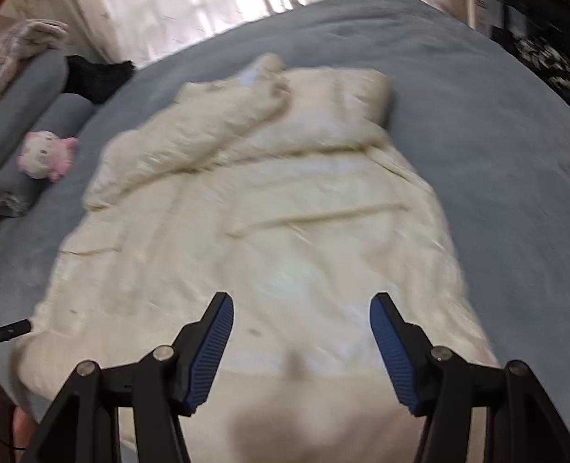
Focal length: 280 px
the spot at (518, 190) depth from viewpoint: 0.223 meters
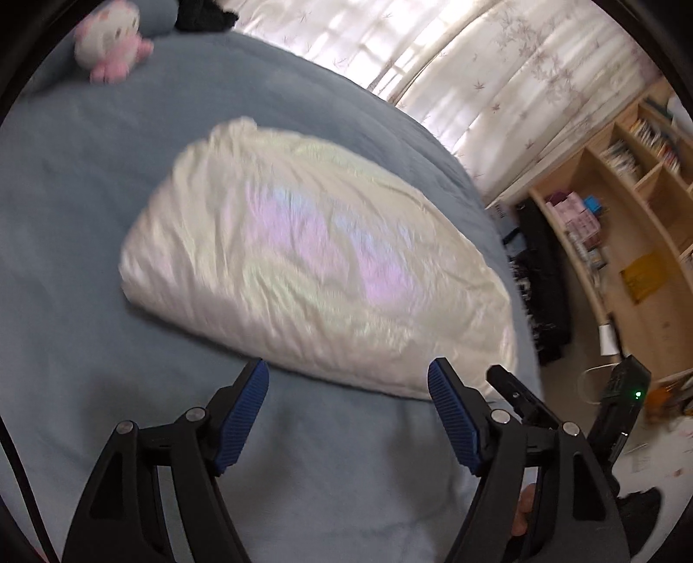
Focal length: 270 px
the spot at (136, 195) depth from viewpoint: 0.194 meters
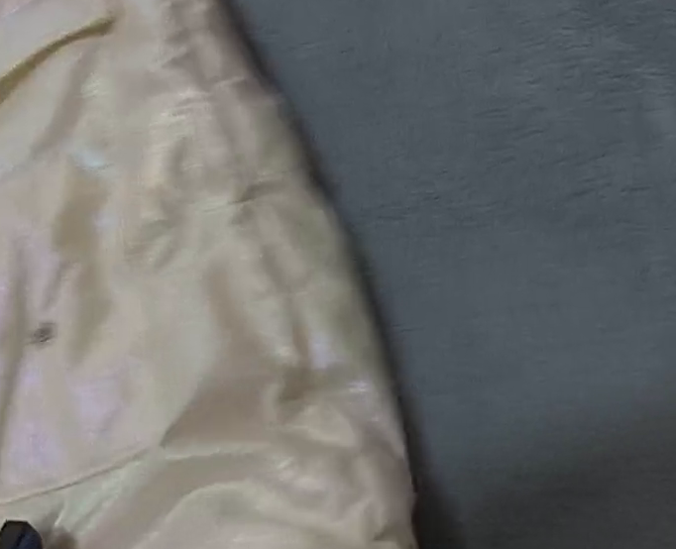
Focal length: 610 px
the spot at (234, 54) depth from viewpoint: 0.145 meters
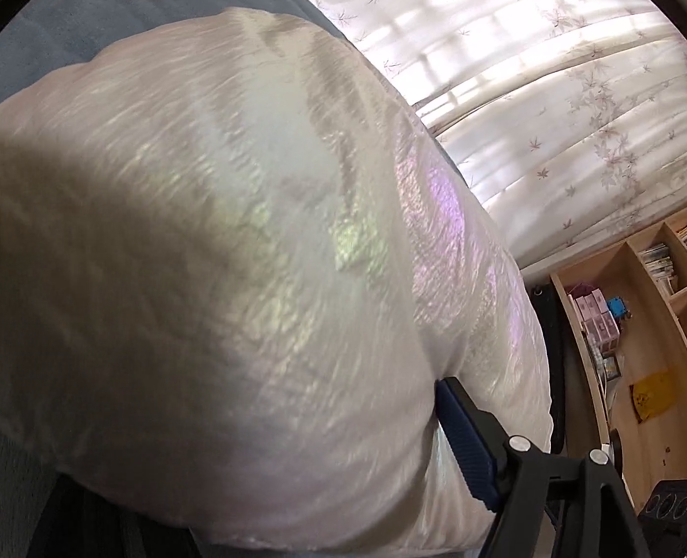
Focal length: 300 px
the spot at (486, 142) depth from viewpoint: 1.033 meters
